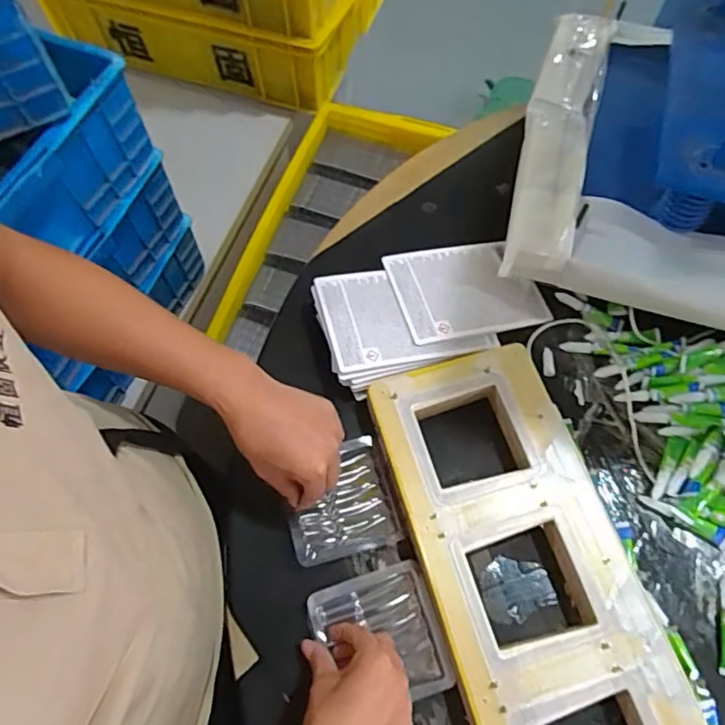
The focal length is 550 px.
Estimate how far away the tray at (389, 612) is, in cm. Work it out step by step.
Opposite edges: (370, 572), (416, 701)
Actual span ≈ 11.7 cm
Apparent span = √((416 - 370)² + (701 - 572)²) = 137 px
Distance from the camera = focal length × actual span / apparent span = 550 × 11.7 / 137 = 47.0 cm
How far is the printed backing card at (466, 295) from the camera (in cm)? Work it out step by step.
Opposite edges: (398, 302), (533, 282)
Actual span ≈ 15.2 cm
Apparent span = √((533 - 398)² + (302 - 282)²) = 136 px
Distance from the camera = focal length × actual span / apparent span = 550 × 15.2 / 136 = 61.5 cm
